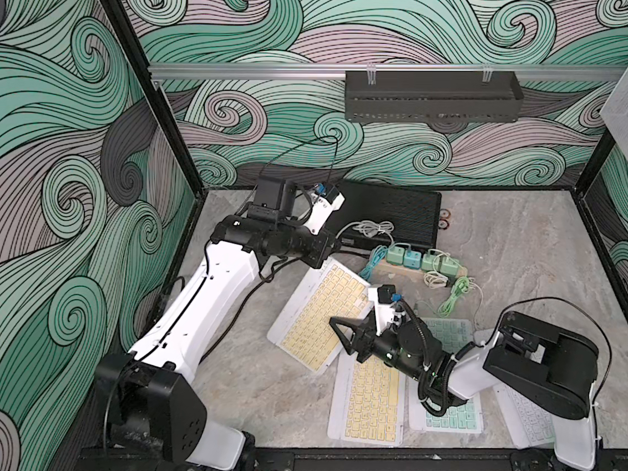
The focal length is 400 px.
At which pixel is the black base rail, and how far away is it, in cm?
(128, 467), 76.2 cm
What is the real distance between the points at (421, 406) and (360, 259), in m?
0.44
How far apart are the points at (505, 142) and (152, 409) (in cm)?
105.5
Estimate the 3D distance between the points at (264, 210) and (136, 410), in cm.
30.1
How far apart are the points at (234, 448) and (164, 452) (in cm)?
23.0
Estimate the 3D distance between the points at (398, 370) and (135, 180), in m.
0.75
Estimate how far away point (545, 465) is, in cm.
74.8
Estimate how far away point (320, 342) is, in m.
0.85
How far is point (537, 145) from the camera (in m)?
1.18
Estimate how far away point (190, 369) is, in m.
0.45
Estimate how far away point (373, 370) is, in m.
0.88
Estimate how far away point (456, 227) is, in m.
1.15
